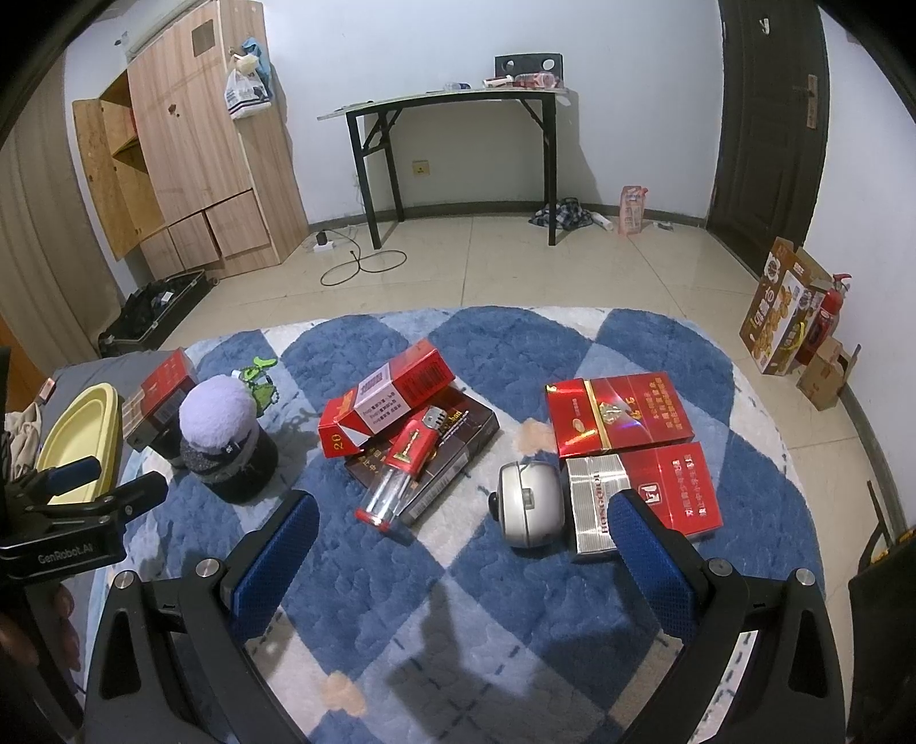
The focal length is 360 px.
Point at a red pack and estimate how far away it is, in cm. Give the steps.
Location: (418, 373)
Edge pixels: (321, 442), (443, 360)
Apparent size = sqrt((443 - 321)^2 + (442 - 360)^2) = 147 px
True size: about 10.8 cm
Distance from the camera = focal length * true size / apparent size = 360 * 10.8 / 147 = 26.4 cm
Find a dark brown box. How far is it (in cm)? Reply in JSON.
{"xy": [472, 424], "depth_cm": 26.2}
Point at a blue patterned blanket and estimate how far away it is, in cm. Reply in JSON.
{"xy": [453, 636], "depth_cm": 18.1}
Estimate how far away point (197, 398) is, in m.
0.21
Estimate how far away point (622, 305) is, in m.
1.17
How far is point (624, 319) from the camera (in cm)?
34.7
